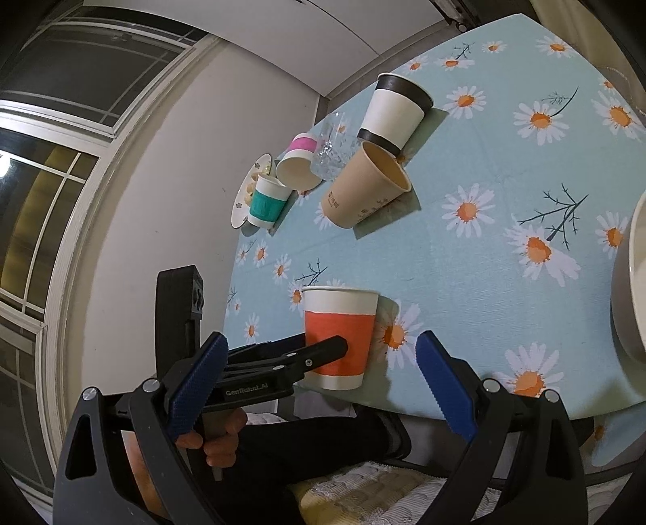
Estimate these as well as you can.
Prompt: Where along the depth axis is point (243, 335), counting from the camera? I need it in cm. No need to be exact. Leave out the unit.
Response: 47

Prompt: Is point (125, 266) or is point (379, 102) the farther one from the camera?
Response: point (125, 266)

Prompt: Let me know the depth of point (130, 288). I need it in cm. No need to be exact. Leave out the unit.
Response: 63

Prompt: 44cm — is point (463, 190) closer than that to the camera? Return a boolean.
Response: true

